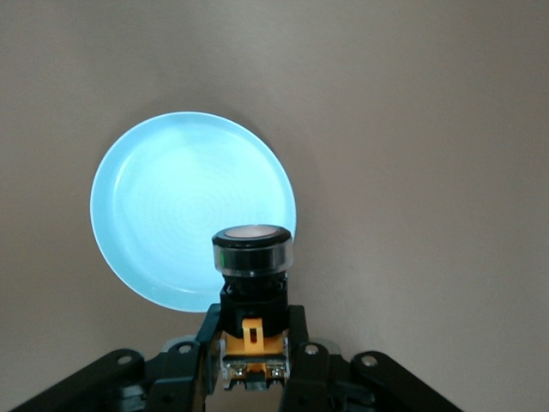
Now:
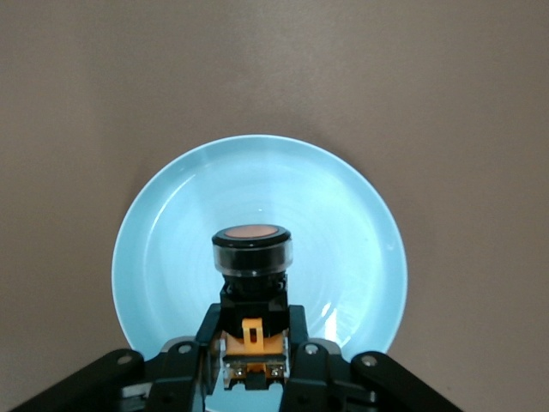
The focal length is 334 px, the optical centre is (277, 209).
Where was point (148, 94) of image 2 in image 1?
[89, 101]
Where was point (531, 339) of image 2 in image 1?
[403, 221]
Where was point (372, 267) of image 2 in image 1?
[273, 191]
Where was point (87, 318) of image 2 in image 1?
[88, 268]
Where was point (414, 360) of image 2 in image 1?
[323, 253]
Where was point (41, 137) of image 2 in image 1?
[23, 147]
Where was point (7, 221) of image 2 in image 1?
[16, 211]
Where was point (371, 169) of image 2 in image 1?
[257, 122]
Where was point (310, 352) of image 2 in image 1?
on the gripper
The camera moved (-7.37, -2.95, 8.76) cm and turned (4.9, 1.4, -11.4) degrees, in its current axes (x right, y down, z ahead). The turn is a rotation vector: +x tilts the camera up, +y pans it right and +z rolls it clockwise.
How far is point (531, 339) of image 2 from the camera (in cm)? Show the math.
Same point in image 1: (403, 221)
Lens distortion: small
With the camera's turn undone = (403, 221) rotated by (-4.9, -1.4, 11.4) degrees = (387, 273)
Shift in x = 387 - 531 = -144 px
Pixels from centre = 387 - 277 = 110 px
Depth = (focal length · move right - pixels from centre · move ahead) / shift = (334 · (-7.37) - 110 · 8.76) / (-144) = (-2461.58 - 963.6) / (-144) = -3425.18 / (-144) = 23.8 cm
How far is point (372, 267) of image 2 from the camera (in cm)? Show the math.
Same point in image 1: (273, 191)
Lens distortion: small
With the camera's turn undone = (273, 191) rotated by (-4.9, -1.4, 11.4) degrees = (266, 218)
Shift in x = 266 - 372 = -106 px
Pixels from centre = 266 - 277 = -11 px
Depth = (focal length · move right - pixels from centre · move ahead) / shift = (334 · (-7.37) - (-11) · 8.76) / (-106) = (-2461.58 - (-96.36)) / (-106) = -2365.22 / (-106) = 22.3 cm
